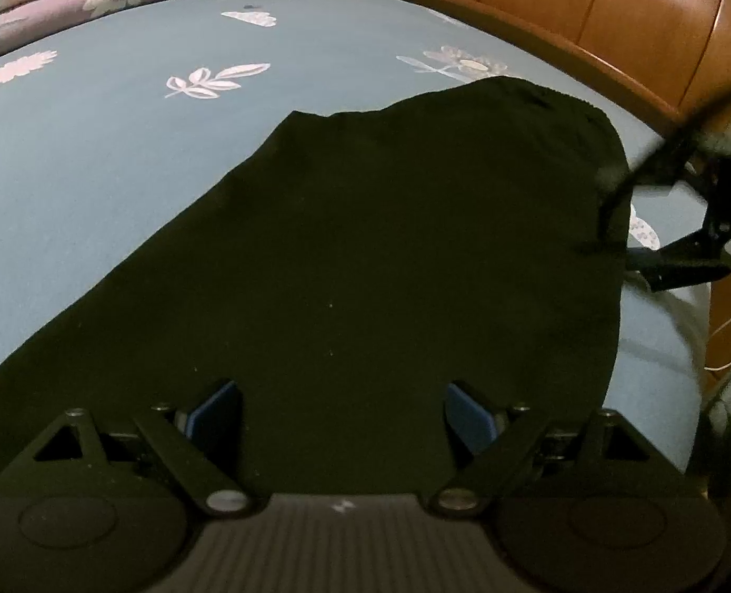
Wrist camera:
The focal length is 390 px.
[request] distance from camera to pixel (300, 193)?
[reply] 22.3cm.
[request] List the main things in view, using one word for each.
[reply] Cloth, sheet, gripper, wood
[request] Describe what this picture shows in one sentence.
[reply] A dark piece of cloth lies spread out on a light blue sheet with pale leaf and flower designs, with a gripper's jaws in the foreground, a black mechanical part at the right and brown wood panelling behind.
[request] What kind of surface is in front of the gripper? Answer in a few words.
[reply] A bed with a blue floral sheet
